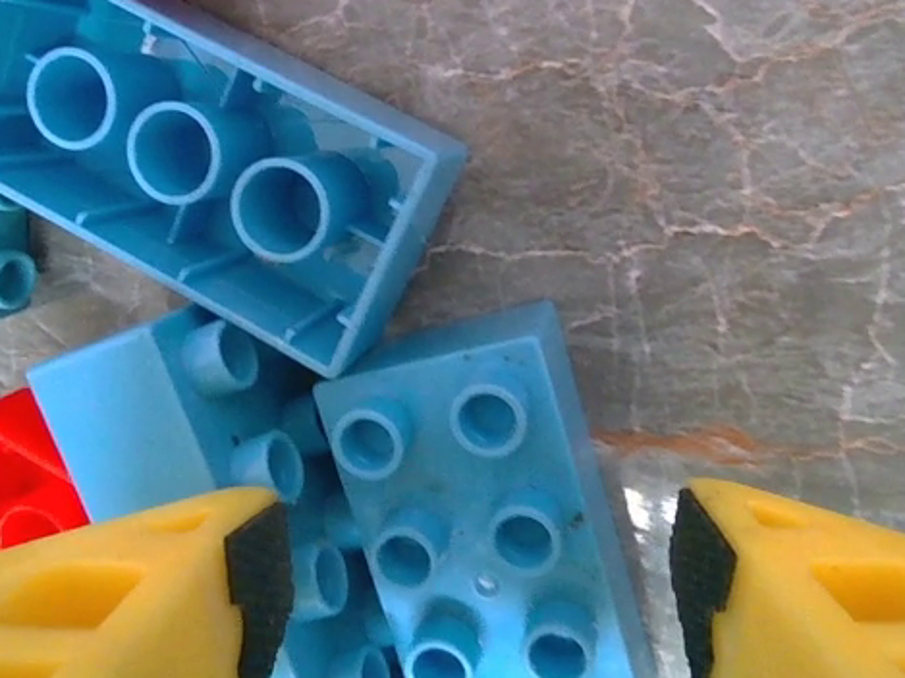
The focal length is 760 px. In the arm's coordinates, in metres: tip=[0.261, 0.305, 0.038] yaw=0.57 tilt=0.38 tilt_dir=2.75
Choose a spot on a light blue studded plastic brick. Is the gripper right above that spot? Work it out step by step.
Light blue studded plastic brick: pixel (477, 526)
Going straight down, the gripper lands at: (486, 495)
Gap right in the image ~ 0.000 m
Gap up in the image ~ -0.004 m
Image right, in the arm's axes = (cos(yaw), sin(yaw)) = (cos(0.57), sin(0.57)) = (0.842, 0.540)
Image up, in the arm's axes = (-sin(yaw), cos(yaw)) = (-0.540, 0.842)
Move = gap right * image right + gap up * image up = 0.000 * (0.842, 0.540) + (-0.004) * (-0.540, 0.842) = (0.002, -0.003) m
Target = tip + move = (0.261, 0.305) + (0.002, -0.003) = (0.263, 0.302) m
Distance to move = sqrt(0.002**2 + (-0.003)**2) = 0.004 m
Lined up (within 0.02 m)? 0.004 < 0.02, so yes
